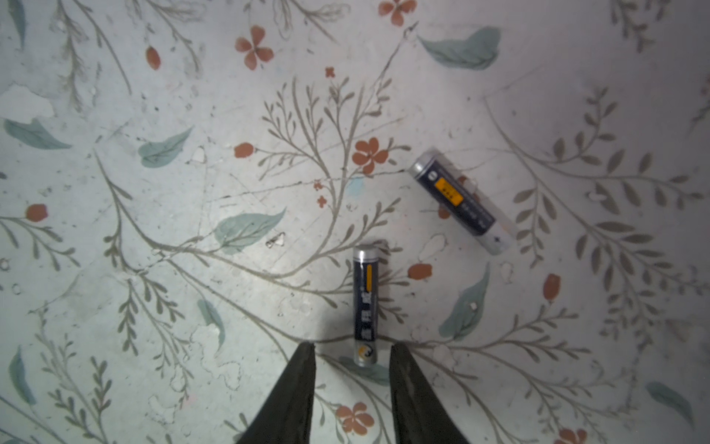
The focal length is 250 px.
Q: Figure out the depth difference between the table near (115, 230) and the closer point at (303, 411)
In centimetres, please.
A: 3 cm
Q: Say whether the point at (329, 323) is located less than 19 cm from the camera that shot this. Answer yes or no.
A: yes
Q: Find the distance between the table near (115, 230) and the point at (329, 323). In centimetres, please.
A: 10 cm
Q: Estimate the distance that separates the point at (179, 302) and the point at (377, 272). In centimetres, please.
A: 9 cm
